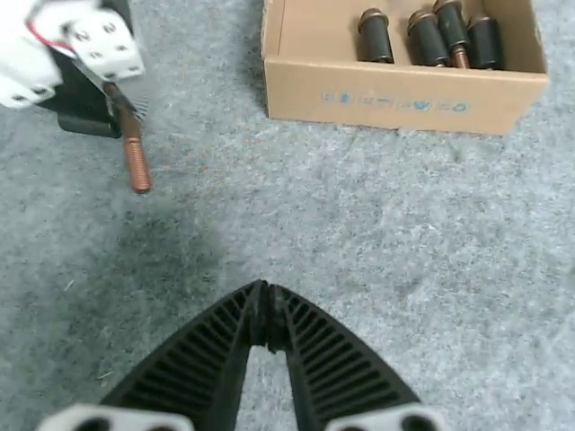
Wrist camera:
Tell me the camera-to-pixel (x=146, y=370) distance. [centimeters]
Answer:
8.4cm.
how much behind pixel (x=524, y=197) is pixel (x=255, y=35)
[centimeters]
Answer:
4.7cm.
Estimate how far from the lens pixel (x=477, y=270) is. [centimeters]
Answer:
22.0cm.
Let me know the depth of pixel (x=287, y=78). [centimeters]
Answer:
21.7cm.
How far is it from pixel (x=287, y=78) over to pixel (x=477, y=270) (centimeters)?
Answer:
14.6cm.
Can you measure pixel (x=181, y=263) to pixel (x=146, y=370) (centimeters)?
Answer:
14.0cm.
